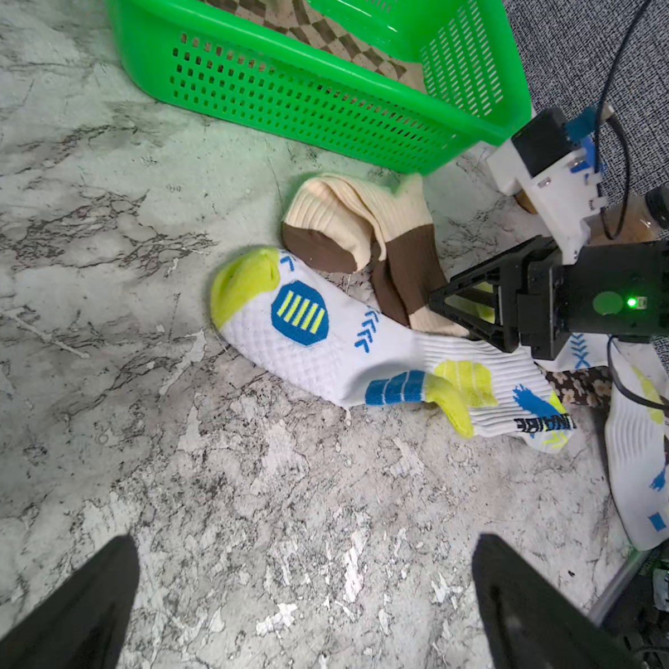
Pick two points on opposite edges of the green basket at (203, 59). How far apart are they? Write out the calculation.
Physical span ≈ 33.3 cm
Edge pixels: (140, 86), (527, 86)
Span in pixels = 527 - 140 = 387 px
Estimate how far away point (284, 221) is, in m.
0.292
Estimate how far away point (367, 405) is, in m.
0.291
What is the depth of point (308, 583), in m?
0.235
